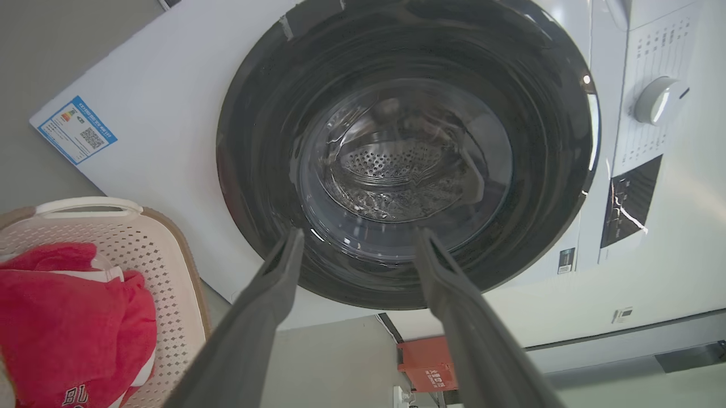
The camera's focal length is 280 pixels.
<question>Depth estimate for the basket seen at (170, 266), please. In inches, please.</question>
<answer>15.5 inches</answer>
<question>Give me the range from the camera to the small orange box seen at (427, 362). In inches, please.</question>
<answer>49.4 inches</answer>
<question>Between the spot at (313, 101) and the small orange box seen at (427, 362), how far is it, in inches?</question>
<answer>52.7 inches</answer>
